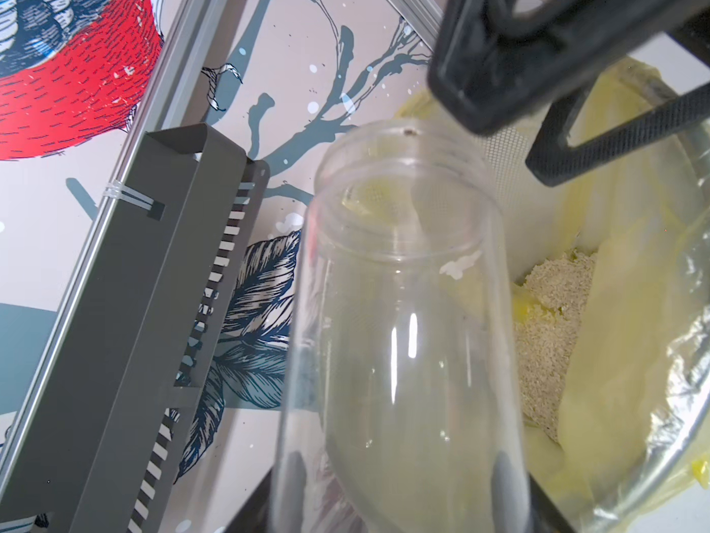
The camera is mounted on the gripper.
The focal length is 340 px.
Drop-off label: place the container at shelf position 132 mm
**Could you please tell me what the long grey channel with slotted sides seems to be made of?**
It seems to be made of plastic.

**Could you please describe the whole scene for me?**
A transparent container with a ridged neck is held in the middle of the view, with black gripper-like parts near the edges. To the right is a round bin with a translucent yellow liner holding some beige, grainy material. To the left, a grey slotted channel runs along a metal rail, in front of a surface printed with branches, leaves and part of a red bird.

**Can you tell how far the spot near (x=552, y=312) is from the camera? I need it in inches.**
14.0 inches

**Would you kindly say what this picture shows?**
A clear, empty-looking container is held in front of the camera, with a bin lined with a yellowish bag beside it and a patterned surface behind.

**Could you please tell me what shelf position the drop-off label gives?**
The label gives a shelf position of 132 mm.

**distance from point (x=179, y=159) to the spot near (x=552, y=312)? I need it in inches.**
16.7 inches

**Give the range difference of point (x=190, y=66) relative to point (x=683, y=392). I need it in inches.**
11.4 inches

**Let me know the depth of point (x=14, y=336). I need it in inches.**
14.2 inches

